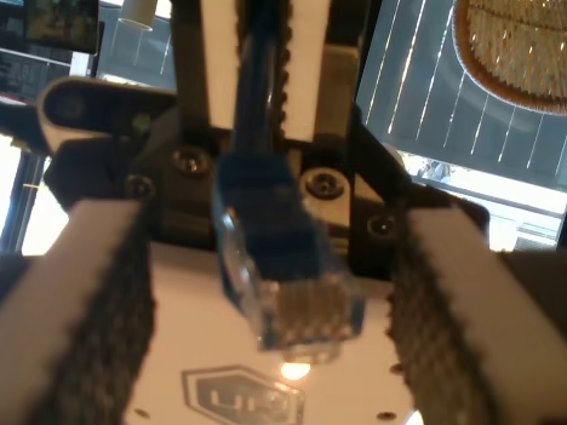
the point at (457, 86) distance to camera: 2808 mm
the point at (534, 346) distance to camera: 78 mm
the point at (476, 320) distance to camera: 82 mm
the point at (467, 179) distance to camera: 2805 mm
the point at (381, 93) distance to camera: 2897 mm
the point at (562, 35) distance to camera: 2171 mm
